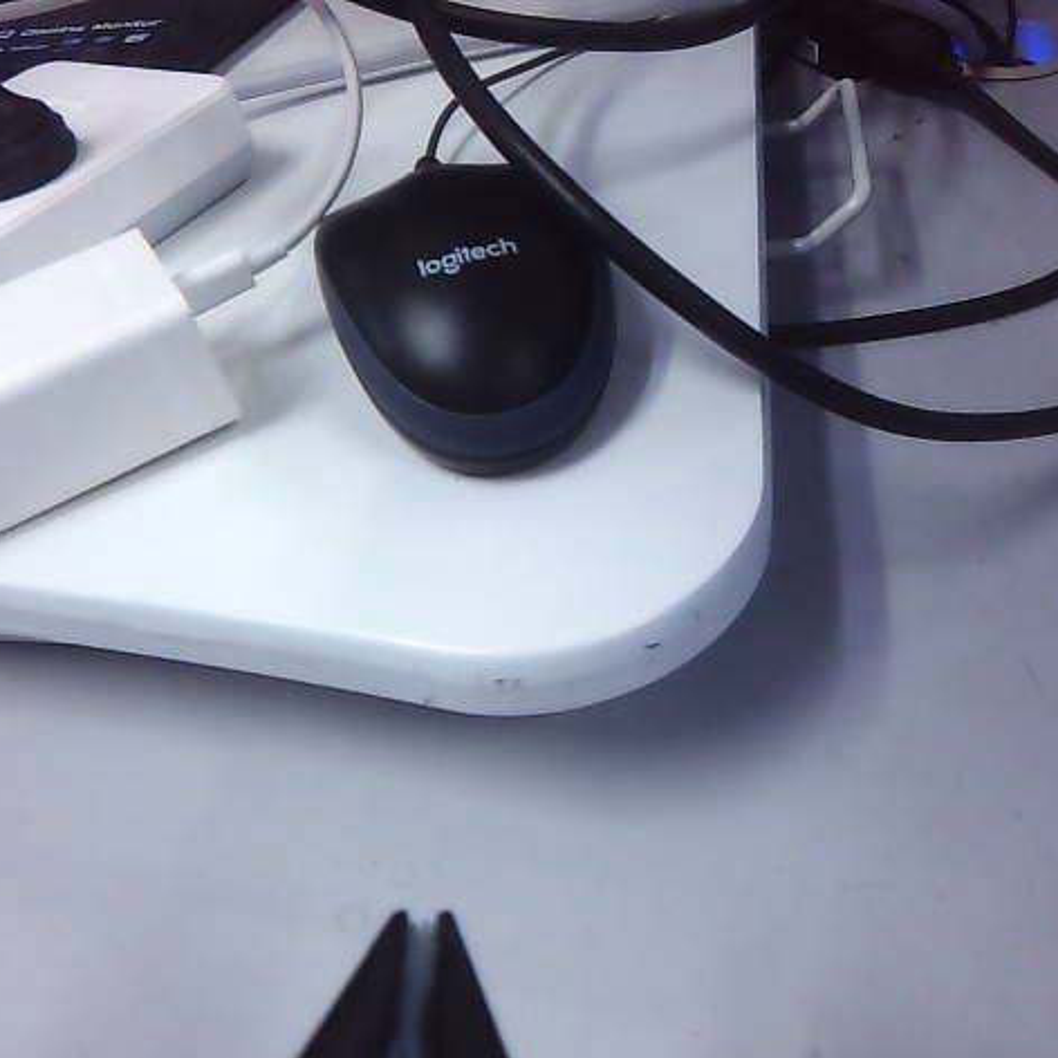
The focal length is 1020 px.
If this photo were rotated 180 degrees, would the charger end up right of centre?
yes
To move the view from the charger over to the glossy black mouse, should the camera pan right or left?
right
